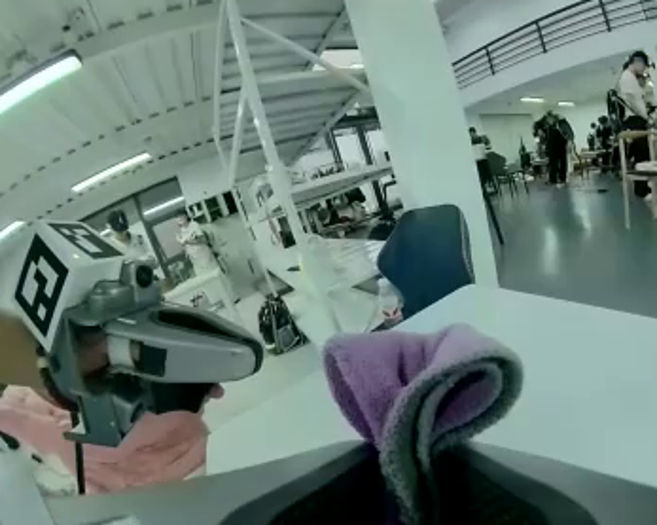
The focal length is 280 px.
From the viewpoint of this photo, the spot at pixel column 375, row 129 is five hundred forty centimetres away.
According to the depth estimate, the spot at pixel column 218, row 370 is nineteen centimetres from the camera.
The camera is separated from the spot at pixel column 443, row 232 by eighty-four centimetres.
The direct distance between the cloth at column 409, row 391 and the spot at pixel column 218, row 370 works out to fourteen centimetres.
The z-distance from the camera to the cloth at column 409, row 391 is nine centimetres.
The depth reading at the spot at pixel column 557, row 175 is three hundred fifty-nine centimetres.
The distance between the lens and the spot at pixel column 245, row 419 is forty-three centimetres.
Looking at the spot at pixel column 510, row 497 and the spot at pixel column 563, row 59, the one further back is the spot at pixel column 563, row 59.
